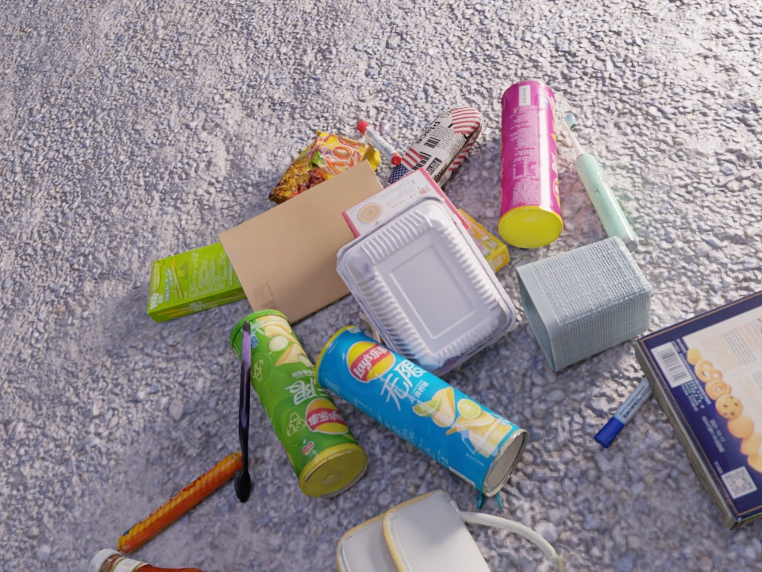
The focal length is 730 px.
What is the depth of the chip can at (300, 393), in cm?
77.2
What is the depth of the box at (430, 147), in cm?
93.8
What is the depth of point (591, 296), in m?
0.690
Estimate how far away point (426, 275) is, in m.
0.718
